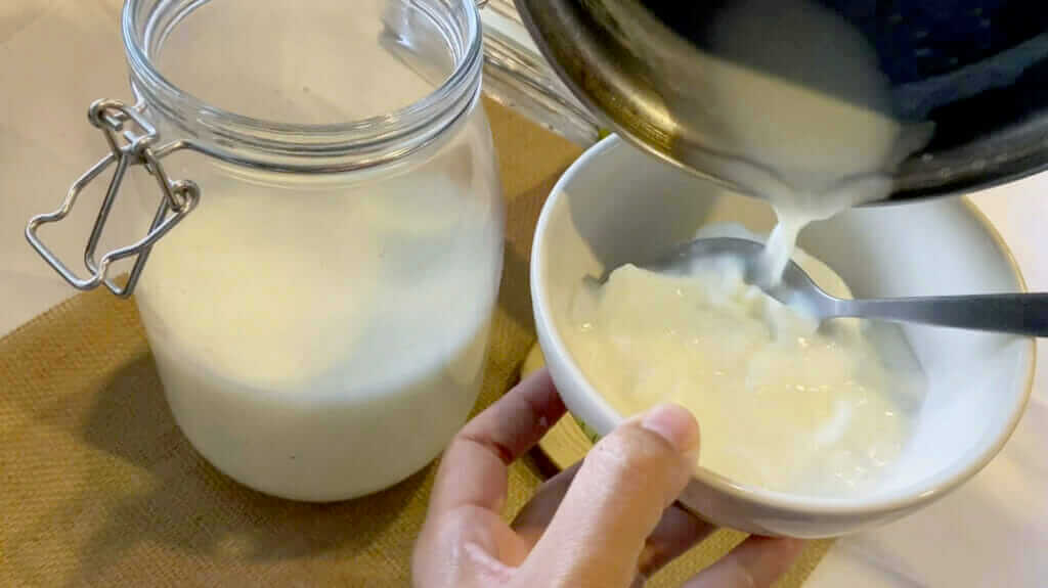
How far is the metal wire bail clasp from me, looking through this camera? Roughly 15.9 inches.
How far is point (805, 120) from me, looking through this camera? Roughly 16.6 inches.
How far is point (165, 3) from me, looking through this camera? Roughly 17.9 inches.
How far is point (662, 83) from me, looking through this camera? Roughly 16.4 inches.
How far is point (1004, 405) from me, looking through this camera? Roughly 15.8 inches.
